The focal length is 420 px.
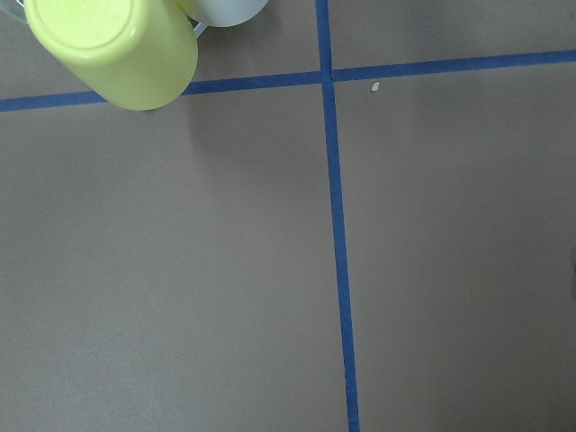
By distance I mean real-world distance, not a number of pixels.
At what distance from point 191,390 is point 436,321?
226 mm

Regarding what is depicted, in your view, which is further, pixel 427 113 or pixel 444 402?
pixel 444 402

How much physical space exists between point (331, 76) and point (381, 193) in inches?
4.15

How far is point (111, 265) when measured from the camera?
0.36 m

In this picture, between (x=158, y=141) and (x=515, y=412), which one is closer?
(x=158, y=141)

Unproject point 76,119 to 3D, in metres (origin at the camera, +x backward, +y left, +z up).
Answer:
(-0.348, 0.177, 0.083)

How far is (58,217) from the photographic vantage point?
0.36 m

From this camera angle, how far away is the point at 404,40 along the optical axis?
344 mm

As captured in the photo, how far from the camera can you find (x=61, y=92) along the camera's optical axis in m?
0.35

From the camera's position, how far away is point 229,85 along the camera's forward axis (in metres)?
0.35

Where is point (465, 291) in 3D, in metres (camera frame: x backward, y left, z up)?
(-0.366, -0.155, -0.064)

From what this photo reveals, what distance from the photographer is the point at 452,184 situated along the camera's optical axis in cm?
35.7

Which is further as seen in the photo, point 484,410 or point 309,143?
point 484,410

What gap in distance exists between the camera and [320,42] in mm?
344

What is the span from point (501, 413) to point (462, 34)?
0.33 metres

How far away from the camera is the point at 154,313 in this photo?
366 mm

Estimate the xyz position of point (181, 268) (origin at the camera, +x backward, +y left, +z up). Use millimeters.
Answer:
(-362, 92, -43)

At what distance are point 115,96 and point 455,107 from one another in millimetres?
264

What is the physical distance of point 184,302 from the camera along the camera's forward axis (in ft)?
1.20

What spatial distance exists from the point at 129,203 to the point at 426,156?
255mm
